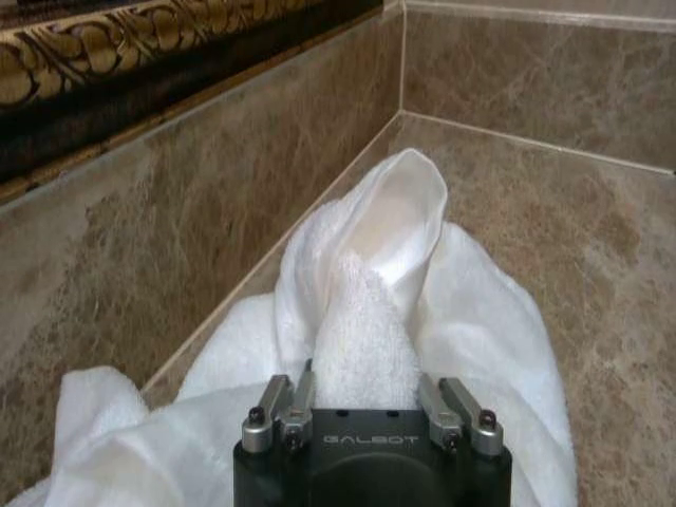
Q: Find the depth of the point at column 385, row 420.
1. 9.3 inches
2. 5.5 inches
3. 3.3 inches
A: 2
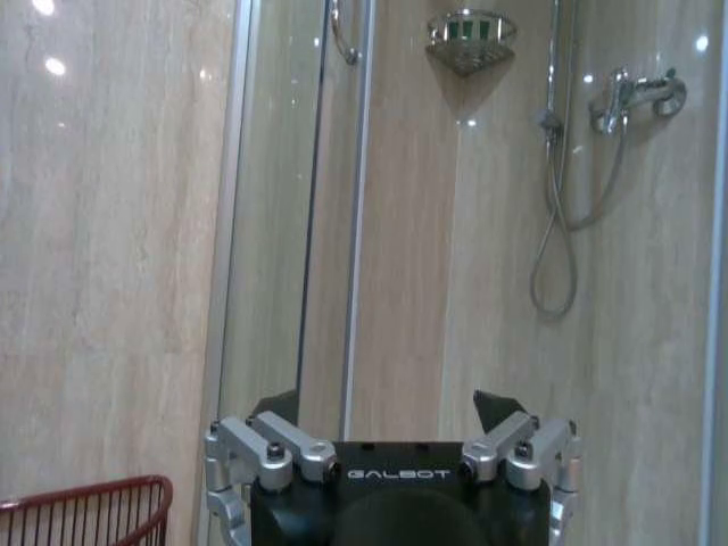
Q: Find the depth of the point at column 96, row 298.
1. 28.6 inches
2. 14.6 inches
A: 1
